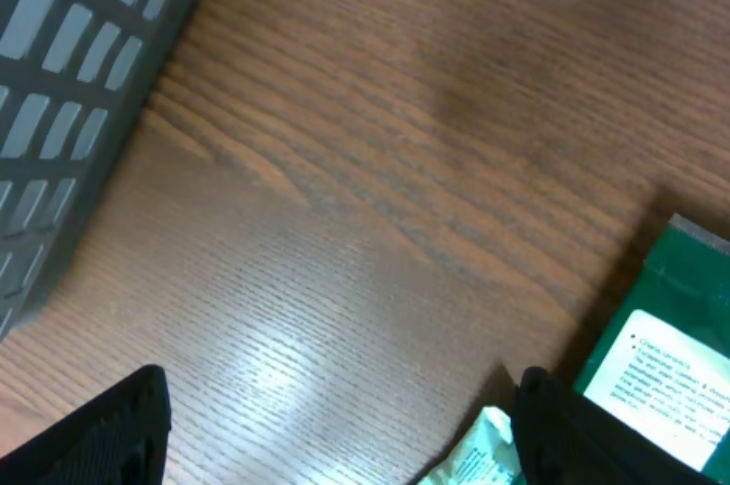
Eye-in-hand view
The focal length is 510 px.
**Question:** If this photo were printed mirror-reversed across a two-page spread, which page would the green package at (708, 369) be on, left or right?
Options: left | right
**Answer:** left

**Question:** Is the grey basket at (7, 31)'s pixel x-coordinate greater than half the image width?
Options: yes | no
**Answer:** no

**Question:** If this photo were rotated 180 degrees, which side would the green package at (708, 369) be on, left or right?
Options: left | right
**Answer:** left

